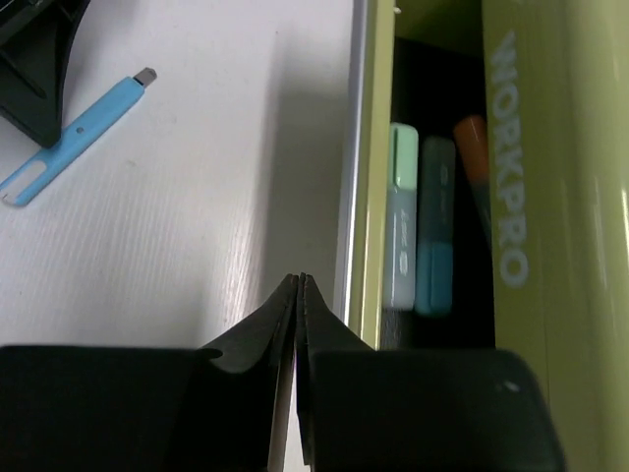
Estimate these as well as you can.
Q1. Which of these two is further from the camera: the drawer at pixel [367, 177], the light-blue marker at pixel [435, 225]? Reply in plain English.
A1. Of the drawer at pixel [367, 177] and the light-blue marker at pixel [435, 225], the more remote from the camera is the light-blue marker.

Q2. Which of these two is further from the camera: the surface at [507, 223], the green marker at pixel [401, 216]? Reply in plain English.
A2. Of the surface at [507, 223] and the green marker at pixel [401, 216], the more remote from the camera is the green marker at pixel [401, 216].

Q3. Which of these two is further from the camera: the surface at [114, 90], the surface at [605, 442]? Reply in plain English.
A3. Of the surface at [114, 90] and the surface at [605, 442], the more remote from the camera is the surface at [114, 90].

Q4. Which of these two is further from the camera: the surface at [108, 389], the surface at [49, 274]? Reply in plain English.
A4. Of the surface at [108, 389] and the surface at [49, 274], the more remote from the camera is the surface at [49, 274].

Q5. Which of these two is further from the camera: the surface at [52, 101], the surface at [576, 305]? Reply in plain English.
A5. Of the surface at [52, 101] and the surface at [576, 305], the more remote from the camera is the surface at [52, 101].

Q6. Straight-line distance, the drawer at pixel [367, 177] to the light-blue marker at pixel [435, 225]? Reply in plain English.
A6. Between the drawer at pixel [367, 177] and the light-blue marker at pixel [435, 225], the distance is 0.077m.

